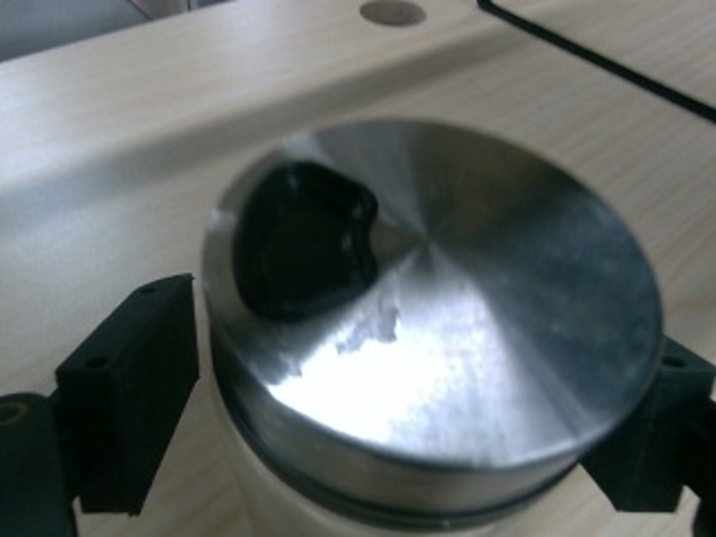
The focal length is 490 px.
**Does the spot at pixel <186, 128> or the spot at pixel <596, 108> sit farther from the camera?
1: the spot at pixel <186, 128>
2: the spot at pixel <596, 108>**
2

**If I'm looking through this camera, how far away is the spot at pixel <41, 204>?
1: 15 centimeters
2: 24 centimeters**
2

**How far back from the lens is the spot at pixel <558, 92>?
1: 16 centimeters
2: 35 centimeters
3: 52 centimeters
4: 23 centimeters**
2

